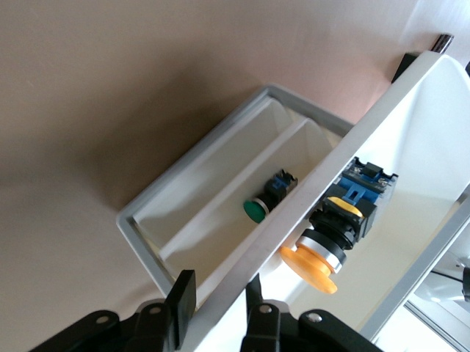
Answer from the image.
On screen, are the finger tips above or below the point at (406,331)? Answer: Above
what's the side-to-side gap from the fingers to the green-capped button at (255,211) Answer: 0.033m to the right
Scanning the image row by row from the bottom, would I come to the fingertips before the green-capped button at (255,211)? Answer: Yes
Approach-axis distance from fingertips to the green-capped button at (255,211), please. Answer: Approximately 0.199m
